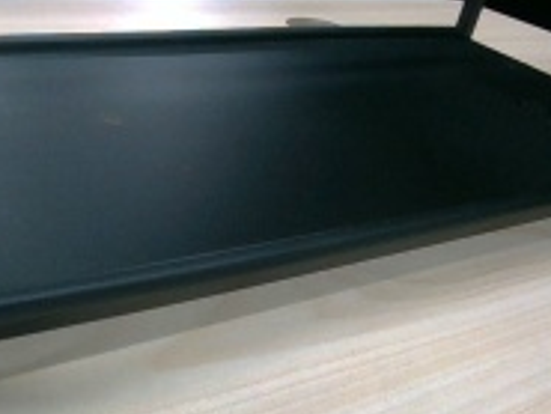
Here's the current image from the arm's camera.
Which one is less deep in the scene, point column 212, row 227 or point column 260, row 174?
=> Point column 212, row 227.
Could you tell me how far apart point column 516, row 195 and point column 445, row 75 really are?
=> ~7.9 in.
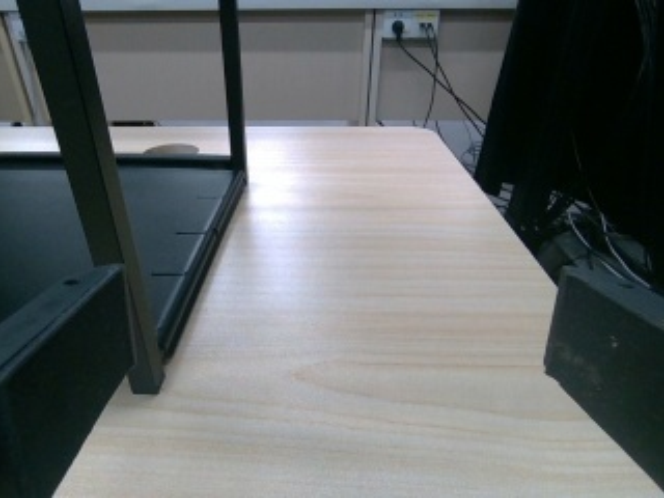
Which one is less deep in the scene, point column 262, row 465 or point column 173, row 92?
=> Point column 262, row 465.
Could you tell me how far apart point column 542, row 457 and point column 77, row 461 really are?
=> ~3.0 in.
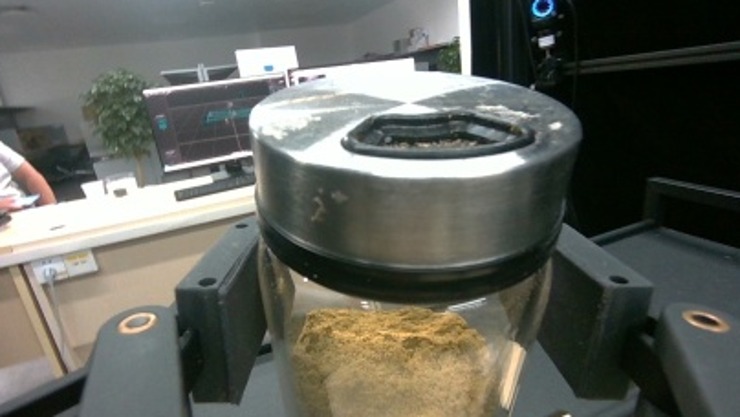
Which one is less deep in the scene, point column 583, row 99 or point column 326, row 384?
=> Point column 326, row 384.
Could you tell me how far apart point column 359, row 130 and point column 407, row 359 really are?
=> ~1.5 in.
